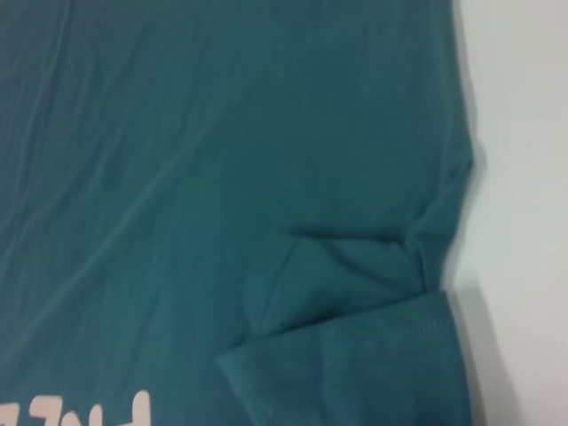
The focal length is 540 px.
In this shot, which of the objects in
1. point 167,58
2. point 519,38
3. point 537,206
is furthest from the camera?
point 167,58

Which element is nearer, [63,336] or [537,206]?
[537,206]

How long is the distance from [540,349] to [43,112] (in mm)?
432

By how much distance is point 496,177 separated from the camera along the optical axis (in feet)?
0.741

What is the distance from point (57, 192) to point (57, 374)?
0.143 metres

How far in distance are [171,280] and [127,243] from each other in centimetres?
5.2

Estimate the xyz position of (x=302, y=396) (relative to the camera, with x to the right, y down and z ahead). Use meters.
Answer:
(0.006, 0.078, 0.232)

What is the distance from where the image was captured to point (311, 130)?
0.289 m

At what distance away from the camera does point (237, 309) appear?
0.271 metres

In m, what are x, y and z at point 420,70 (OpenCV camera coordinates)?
(0.064, -0.071, 0.265)

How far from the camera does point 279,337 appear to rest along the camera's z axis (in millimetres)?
249

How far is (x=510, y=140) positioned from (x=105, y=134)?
289 mm

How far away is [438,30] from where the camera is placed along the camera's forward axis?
268 mm

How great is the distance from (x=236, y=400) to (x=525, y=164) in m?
0.164

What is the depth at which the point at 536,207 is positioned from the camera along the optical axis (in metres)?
0.212

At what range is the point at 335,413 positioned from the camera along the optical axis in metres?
0.220

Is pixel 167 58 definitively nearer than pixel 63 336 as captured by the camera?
No

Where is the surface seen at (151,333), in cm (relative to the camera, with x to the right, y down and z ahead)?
(-7.6, 6.5, 29.7)

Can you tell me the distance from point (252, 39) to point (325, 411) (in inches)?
9.20

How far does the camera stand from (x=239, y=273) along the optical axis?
0.279 m

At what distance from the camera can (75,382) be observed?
316 millimetres

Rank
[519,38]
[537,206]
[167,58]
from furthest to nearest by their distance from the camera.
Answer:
1. [167,58]
2. [519,38]
3. [537,206]

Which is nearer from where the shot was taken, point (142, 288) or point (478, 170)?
point (478, 170)
